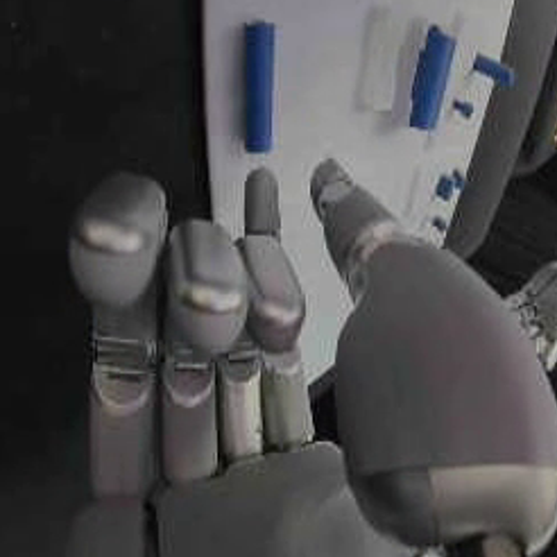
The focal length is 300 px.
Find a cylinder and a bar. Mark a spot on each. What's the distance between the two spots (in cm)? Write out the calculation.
Cylinder: at (433, 73), depth ≈ 18.5 cm
Bar: at (259, 82), depth ≈ 12.5 cm
Difference in the image plane ≈ 11.7 cm
Depth difference = 18.5 − 12.5 = 6.0 cm
Straight-line distance = √(difference in the image plane² + depth difference²) = √(11.7² + 6.0²) = 13.1 cm
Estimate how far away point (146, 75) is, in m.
0.11
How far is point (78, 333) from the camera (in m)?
0.14
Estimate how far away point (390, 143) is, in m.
0.23
